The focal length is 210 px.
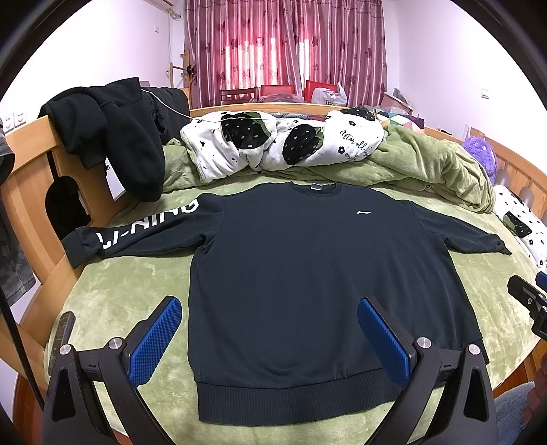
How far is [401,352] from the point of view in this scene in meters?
0.061

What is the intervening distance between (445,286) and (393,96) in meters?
2.344

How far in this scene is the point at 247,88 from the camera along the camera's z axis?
6.071 feet

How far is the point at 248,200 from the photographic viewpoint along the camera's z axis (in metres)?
0.583

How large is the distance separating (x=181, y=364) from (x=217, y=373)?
0.216 ft

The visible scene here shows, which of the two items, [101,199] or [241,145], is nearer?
[101,199]

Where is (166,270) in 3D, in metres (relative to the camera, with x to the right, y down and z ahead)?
(-0.208, 0.065, 0.385)

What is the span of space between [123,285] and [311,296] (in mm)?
363

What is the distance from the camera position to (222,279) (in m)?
0.361

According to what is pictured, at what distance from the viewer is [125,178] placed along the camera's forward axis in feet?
1.349

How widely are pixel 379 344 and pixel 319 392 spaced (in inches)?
7.24

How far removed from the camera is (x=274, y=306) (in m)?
0.321

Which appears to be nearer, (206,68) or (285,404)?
(285,404)

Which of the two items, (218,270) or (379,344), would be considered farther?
(218,270)

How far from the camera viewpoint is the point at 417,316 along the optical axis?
0.277 metres

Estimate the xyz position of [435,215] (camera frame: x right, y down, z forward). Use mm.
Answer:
(547, -76, 534)

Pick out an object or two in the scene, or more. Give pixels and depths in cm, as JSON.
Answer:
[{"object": "bed", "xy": [113, 291], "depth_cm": 32.6}, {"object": "dark sweatshirt", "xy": [308, 274], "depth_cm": 37.5}, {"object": "black garment", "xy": [113, 137], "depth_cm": 34.4}]

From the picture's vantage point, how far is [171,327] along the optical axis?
0.313 ft
